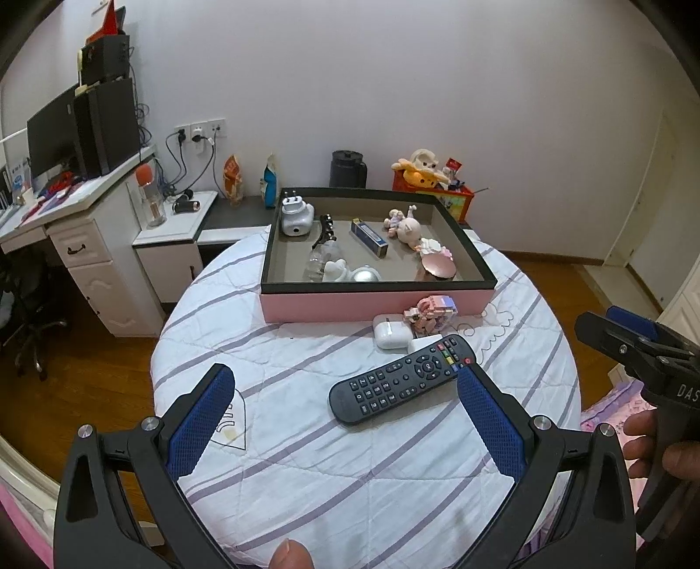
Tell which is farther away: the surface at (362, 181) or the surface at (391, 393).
Farther: the surface at (362, 181)

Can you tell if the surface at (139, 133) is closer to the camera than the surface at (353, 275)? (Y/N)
N

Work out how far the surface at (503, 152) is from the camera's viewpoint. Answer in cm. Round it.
Roughly 114 centimetres from the viewpoint.

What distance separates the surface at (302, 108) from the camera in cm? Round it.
Estimated at 94 centimetres.

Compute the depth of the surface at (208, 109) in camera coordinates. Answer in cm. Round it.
86 centimetres, roughly.

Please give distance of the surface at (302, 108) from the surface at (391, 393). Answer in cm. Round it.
Somewhere around 113 centimetres.

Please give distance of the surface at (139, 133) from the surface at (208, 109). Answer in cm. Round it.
roughly 34 centimetres

